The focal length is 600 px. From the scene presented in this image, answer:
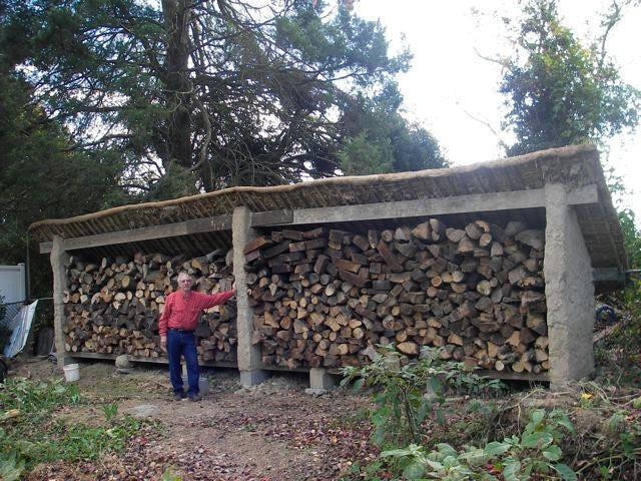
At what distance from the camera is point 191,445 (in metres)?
4.71

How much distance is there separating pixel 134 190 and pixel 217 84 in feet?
9.00

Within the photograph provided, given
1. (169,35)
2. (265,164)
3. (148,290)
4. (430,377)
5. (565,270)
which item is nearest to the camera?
(430,377)

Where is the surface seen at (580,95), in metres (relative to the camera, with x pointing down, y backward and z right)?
(-2.97, -12.41, 5.33)

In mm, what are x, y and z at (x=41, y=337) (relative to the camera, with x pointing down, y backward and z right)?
(1725, -10797, -4978)

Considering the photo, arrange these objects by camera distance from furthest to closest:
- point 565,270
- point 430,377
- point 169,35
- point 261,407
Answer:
1. point 169,35
2. point 261,407
3. point 565,270
4. point 430,377

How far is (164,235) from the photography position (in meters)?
7.45

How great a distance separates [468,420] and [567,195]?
1.98 m

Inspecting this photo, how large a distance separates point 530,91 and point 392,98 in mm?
3557

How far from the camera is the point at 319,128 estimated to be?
11.8 meters

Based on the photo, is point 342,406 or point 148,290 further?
point 148,290

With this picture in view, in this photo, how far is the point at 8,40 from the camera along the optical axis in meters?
8.63

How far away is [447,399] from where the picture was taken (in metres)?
5.26

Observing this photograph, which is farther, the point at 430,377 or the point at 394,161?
the point at 394,161

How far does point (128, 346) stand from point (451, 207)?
5134 millimetres

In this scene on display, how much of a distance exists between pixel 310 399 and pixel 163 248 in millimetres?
3194

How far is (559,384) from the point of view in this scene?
4.92m

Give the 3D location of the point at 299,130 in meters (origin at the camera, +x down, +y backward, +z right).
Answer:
(-2.13, -11.75, -0.40)

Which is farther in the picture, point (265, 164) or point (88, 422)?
point (265, 164)

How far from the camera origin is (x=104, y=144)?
9930 millimetres

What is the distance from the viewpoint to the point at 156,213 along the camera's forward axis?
7348mm

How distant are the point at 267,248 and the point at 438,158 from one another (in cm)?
769

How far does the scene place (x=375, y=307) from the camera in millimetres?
6055
